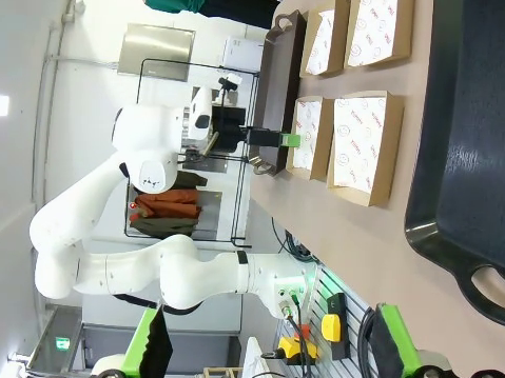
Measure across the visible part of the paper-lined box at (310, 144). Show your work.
Physical size ≈ 15.3 cm
Edge pixels: (305, 178), (318, 96)
Size in the image = √((318 - 305)² + (178 - 96)²) = 83 px
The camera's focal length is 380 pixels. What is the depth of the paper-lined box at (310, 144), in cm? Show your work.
Distance = focal length · physical size / size in the image = 380 · 15.3 / 83 = 70.0 cm
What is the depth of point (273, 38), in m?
1.009
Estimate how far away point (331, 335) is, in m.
0.806
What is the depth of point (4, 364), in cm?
289.7
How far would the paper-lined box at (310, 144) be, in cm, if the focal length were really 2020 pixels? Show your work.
Distance = focal length · physical size / size in the image = 2020 · 15.3 / 83 = 372.4 cm
